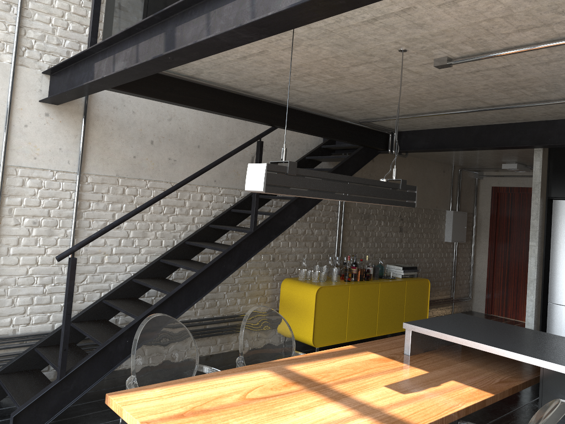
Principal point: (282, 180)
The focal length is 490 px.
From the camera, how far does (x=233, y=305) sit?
17.1 feet

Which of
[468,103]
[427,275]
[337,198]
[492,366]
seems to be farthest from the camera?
[427,275]

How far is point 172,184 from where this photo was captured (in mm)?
4711

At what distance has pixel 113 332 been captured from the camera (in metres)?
3.68

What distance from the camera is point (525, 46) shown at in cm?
244

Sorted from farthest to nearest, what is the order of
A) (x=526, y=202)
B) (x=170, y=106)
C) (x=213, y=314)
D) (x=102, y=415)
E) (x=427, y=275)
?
(x=526, y=202)
(x=427, y=275)
(x=213, y=314)
(x=170, y=106)
(x=102, y=415)

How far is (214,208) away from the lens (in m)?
5.04

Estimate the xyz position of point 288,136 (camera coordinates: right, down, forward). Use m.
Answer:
(0.07, -0.51, 5.70)

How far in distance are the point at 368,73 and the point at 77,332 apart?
3.00 metres

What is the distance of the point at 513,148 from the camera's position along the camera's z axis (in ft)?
14.2

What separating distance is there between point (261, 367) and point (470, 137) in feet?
10.3

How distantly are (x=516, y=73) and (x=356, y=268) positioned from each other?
3277 mm

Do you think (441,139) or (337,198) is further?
(441,139)

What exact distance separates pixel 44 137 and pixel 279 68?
6.79 ft

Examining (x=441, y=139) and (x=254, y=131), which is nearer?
(x=441, y=139)

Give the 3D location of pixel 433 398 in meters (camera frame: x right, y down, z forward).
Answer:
(0.71, 1.02, 2.29)

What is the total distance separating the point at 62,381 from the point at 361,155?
3388 millimetres

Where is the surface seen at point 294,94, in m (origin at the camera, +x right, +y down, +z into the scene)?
(0.10, -0.69, 3.90)

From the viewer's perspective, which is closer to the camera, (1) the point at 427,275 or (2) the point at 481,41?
(2) the point at 481,41

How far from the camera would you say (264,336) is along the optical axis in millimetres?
2965

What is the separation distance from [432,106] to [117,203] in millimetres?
2830

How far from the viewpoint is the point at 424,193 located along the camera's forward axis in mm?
7595

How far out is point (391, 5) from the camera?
2.11 metres
